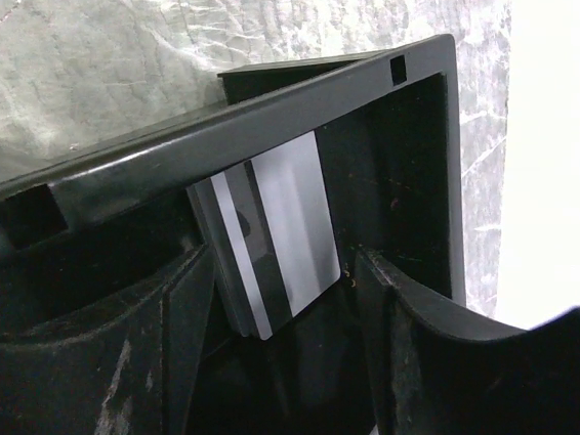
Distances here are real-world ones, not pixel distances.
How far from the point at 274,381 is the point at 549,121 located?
35.7cm

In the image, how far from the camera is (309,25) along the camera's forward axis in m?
0.183

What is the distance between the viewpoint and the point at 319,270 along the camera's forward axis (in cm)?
19.2

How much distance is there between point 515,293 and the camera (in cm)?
44.4

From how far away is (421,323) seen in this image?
7.6 cm

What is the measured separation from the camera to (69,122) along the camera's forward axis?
125 millimetres

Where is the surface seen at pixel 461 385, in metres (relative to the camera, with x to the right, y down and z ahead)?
(0.023, 0.023, 0.055)

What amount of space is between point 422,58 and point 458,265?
85mm

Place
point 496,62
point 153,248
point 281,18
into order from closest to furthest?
point 153,248
point 281,18
point 496,62

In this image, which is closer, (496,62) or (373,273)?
(373,273)

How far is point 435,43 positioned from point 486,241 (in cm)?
31.5

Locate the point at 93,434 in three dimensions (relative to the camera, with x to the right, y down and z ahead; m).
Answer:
(-0.033, 0.036, 0.069)

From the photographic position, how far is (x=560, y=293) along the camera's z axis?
40.9 cm

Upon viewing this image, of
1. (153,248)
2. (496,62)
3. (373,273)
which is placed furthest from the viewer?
(496,62)

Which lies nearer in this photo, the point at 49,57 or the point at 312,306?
the point at 49,57

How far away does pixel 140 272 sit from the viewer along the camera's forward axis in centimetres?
14.9

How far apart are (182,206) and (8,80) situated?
0.217 feet

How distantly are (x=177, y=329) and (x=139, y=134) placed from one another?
68 mm

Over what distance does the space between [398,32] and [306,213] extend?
131mm

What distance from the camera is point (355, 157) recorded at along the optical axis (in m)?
0.162

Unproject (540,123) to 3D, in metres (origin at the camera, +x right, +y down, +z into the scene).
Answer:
(0.237, -0.089, 0.370)

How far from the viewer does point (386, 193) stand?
0.526ft

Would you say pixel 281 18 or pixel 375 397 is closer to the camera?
pixel 375 397
